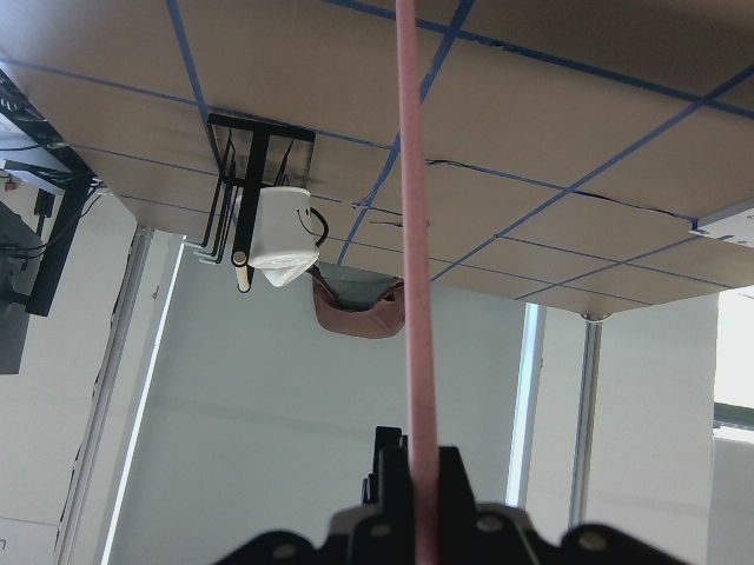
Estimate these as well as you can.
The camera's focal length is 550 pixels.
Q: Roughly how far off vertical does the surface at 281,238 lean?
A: 1°
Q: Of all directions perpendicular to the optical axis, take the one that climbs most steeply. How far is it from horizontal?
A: 79°
